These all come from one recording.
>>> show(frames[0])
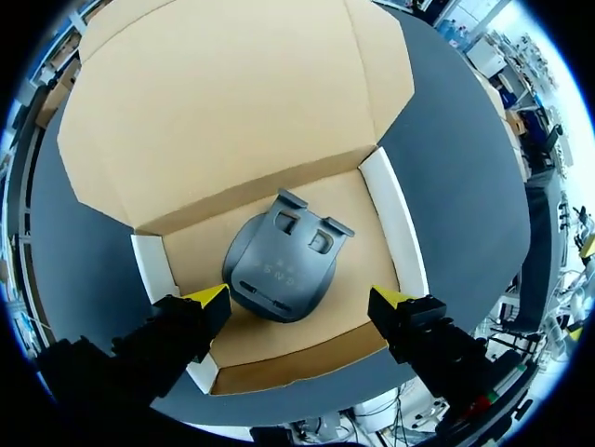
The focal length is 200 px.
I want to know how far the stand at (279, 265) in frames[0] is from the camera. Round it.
5 in
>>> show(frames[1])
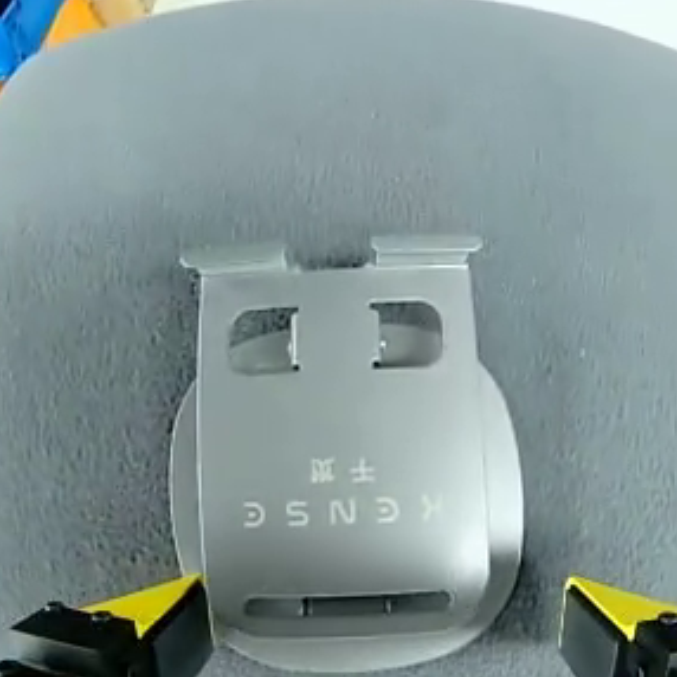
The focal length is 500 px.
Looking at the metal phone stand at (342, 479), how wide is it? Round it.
3 in
